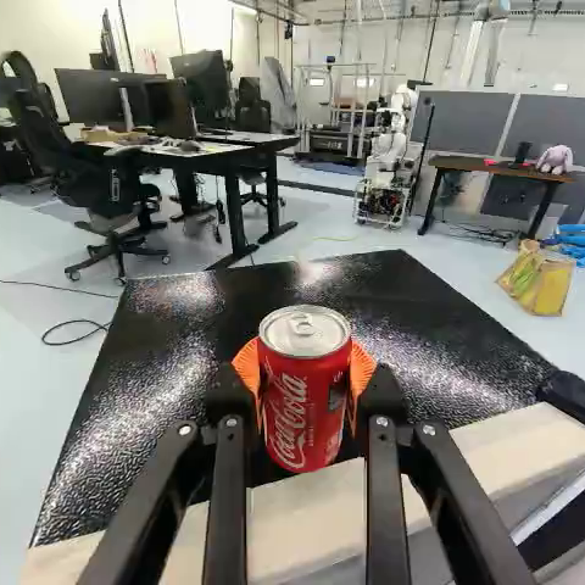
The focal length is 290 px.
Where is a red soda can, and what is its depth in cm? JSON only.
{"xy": [305, 421], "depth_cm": 18.1}
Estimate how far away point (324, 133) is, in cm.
546.3
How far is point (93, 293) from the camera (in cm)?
182.4
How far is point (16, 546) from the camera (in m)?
0.773
